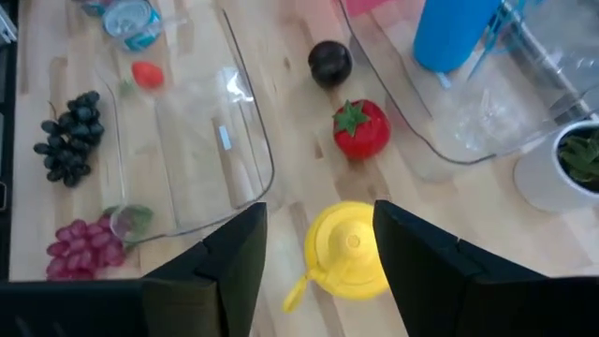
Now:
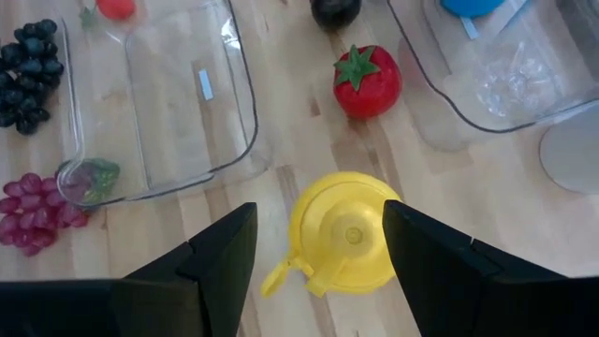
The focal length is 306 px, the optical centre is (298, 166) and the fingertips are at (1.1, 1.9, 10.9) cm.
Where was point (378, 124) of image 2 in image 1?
[374, 163]
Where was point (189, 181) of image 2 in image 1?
[213, 219]
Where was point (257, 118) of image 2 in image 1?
[274, 164]
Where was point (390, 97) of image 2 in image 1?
[382, 141]
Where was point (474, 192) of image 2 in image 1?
[461, 216]
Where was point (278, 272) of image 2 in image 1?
[297, 290]
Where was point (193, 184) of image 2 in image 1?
[217, 222]
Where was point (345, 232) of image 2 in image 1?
[348, 239]
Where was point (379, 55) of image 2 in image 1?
[369, 107]
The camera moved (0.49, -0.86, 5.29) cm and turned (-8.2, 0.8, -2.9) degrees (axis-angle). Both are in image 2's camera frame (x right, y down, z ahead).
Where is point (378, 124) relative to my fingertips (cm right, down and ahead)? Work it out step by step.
Same point in image 1: (374, 163)
Lens distortion: small
Corrected for the turn = (374, 163) rotated by (8.2, -0.8, 2.9) degrees = (371, 123)
Parallax in x = 371 − 378 = -7 px, too small to triangulate
Depth ≈ 32.2 cm
Right of the camera = (x − centre x) × depth ÷ focal length = (378 − 298) × 32.2 ÷ 306 = 8.4 cm
Down from the camera = (y − centre y) × depth ÷ focal length = (124 − 166) × 32.2 ÷ 306 = -4.4 cm
Offset = (right, down, depth) − fingertips = (8.4, -4.4, 32.2) − (1.1, 1.9, 10.9) = (7.3, -6.3, 21.3) cm
If I closed now, would that point be between the fingertips? no
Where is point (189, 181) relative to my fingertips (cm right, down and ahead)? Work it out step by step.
Same point in image 1: (213, 219)
Lens distortion: small
Corrected for the turn = (213, 219) rotated by (8.2, -0.8, 2.9) degrees = (208, 170)
Parallax in x = 208 − 189 = 19 px
Pixels from centre = 208 − 298 = -90 px
Depth = (focal length × move right − pixels from centre × move ahead) ÷ parallax = (306 × 0.49 − (-90) × 5.29) ÷ 19 = (149.94 − (-476.1)) ÷ 19 = 626.04 ÷ 19 = 32.9 cm
Right of the camera = (x − centre x) × depth ÷ focal length = (189 − 298) × 32.9 ÷ 306 = -11.7 cm
Down from the camera = (y − centre y) × depth ÷ focal length = (181 − 166) × 32.9 ÷ 306 = 1.6 cm
Offset = (right, down, depth) − fingertips = (-11.7, 1.6, 32.9) − (1.1, 1.9, 10.9) = (-12.8, -0.3, 22.0) cm
If I closed now, would that point be between the fingertips? no
